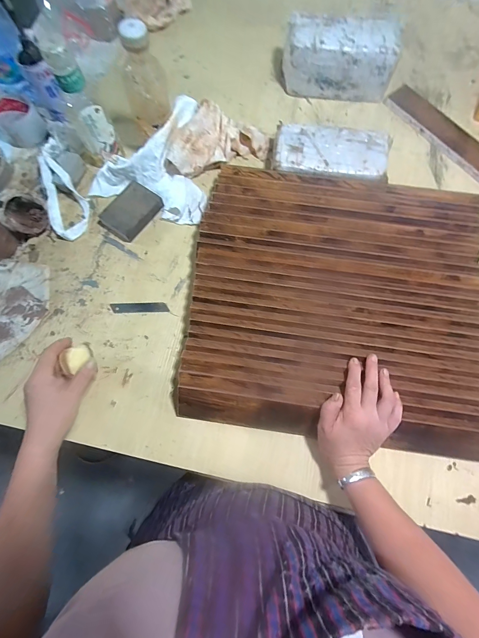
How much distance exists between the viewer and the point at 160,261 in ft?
1.85

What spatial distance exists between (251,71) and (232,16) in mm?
188

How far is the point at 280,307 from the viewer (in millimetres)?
475

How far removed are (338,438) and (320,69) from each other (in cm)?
69.2

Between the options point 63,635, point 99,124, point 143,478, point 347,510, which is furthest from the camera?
point 143,478

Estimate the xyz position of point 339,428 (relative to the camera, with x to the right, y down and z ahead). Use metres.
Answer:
(0.135, 0.148, 0.413)

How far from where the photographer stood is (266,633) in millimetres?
183

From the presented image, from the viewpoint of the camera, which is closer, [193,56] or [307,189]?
[307,189]

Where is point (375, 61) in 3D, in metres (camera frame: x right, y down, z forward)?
(0.263, -0.498, 0.590)

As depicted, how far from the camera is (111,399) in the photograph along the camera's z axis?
1.606ft

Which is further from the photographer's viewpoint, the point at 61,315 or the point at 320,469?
the point at 61,315

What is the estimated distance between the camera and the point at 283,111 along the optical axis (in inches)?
26.15

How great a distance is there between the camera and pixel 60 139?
59.8cm

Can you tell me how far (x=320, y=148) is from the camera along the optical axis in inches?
21.89

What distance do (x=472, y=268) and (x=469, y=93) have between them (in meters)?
0.47

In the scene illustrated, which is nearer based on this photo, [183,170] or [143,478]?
[183,170]

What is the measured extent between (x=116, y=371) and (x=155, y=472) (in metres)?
0.97

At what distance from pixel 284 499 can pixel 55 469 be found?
0.29m

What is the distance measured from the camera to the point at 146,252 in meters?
0.57

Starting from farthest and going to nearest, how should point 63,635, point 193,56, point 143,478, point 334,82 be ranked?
point 143,478
point 193,56
point 334,82
point 63,635

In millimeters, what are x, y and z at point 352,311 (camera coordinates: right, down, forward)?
(176, -12, 474)

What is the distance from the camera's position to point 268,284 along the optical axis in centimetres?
49.1

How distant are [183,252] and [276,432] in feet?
1.15
